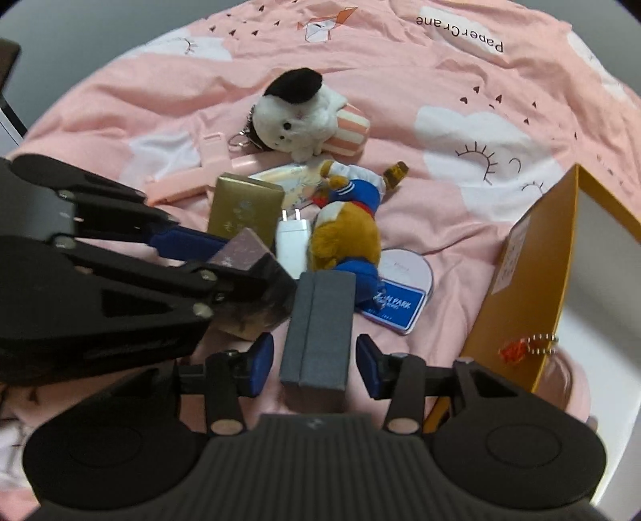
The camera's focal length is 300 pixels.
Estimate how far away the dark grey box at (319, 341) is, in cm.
14.5
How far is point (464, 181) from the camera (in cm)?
30.0
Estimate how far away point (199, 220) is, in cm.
28.0
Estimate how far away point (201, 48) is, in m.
0.35
